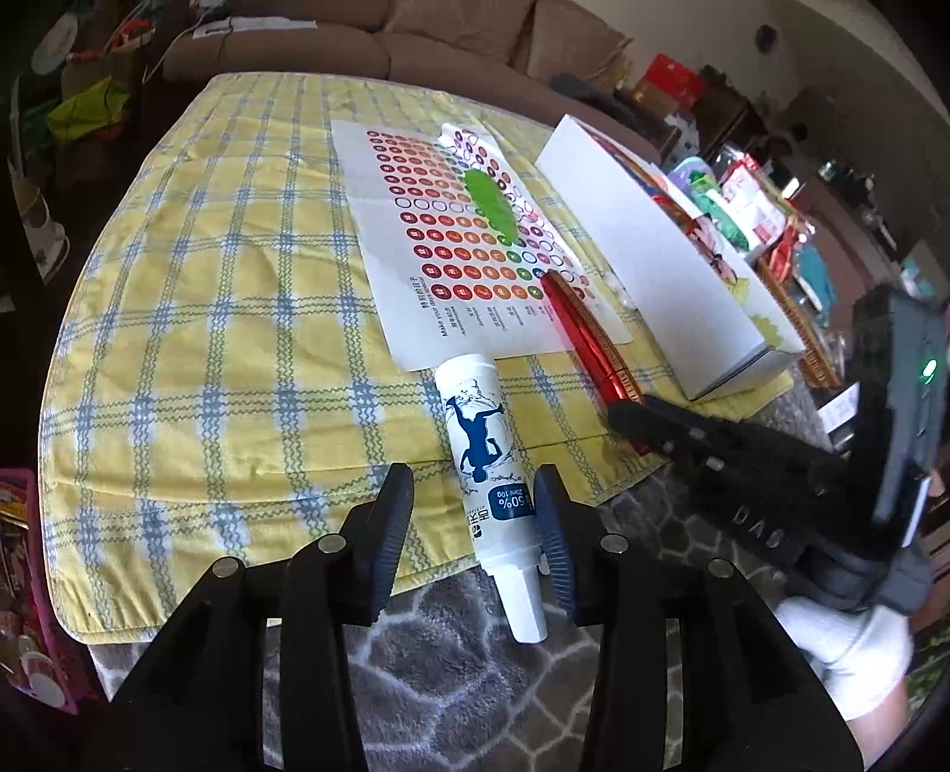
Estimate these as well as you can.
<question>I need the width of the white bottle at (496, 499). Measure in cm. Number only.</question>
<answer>2.1</answer>
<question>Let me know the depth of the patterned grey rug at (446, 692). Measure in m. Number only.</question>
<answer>0.088</answer>
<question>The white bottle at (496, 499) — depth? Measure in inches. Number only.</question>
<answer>4.3</answer>
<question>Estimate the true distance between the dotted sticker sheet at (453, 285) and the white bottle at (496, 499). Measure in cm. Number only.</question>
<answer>11.8</answer>
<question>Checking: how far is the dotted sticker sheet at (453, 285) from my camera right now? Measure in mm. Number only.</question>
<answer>187</answer>
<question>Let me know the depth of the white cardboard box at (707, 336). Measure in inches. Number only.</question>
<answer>7.9</answer>
